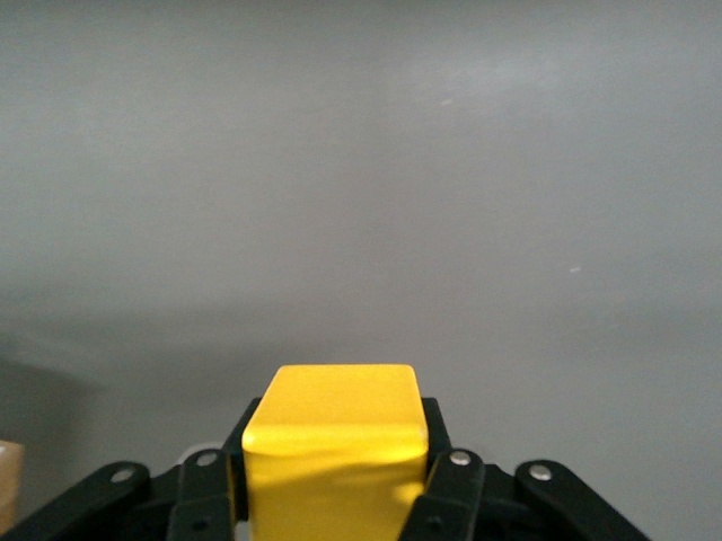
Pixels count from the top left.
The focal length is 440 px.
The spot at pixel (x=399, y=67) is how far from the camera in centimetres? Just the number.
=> 43.7
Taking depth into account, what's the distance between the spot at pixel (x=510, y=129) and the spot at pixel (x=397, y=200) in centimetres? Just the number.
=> 13.8
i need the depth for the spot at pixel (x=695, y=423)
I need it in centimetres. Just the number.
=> 53.6
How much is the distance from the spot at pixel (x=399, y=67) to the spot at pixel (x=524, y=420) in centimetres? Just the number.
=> 43.1
